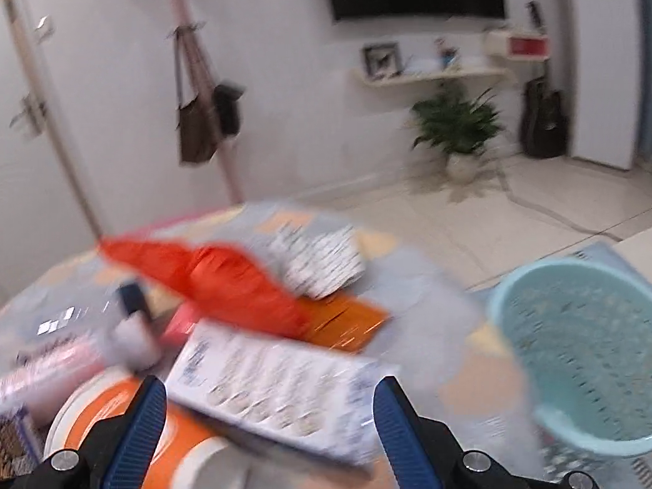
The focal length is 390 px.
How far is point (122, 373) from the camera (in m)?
0.252
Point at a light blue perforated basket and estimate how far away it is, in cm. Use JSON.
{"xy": [587, 379], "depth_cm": 40.4}
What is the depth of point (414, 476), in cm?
8.0
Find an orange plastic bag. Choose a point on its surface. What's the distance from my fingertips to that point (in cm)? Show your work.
Where the fingertips would meet: pixel (276, 397), depth ≈ 12.9 cm
Orange plastic bag: pixel (230, 289), depth ≈ 21.2 cm
Ahead = object depth − fingertip depth = 21.2 − 12.9 = 8.3 cm
Right of the fingertips ≈ -2.5 cm
Down from the fingertips ≈ -3.8 cm
Distance = √(ahead² + right² + down²) = √(8.3² + (-2.5)² + (-3.8)²) = 9.5 cm
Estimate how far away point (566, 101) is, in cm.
172.9
